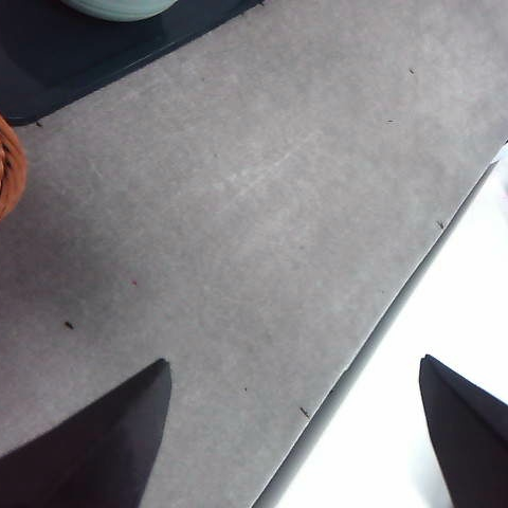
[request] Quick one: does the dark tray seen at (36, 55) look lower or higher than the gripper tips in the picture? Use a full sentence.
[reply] In the picture, the dark tray seen at (36, 55) appears higher than the gripper tips.
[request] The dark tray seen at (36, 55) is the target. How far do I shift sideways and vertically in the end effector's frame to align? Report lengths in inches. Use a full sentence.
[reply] Aligning the claw with the dark tray seen at (36, 55) in the end effector's frame takes 6.4 in to the left and 3.2 in up.
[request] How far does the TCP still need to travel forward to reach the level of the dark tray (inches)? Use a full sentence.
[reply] The remaining forward travel before the fingers are even with the dark tray is 8.5 in.
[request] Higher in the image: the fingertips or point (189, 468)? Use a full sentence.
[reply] The fingertips are higher in the image.
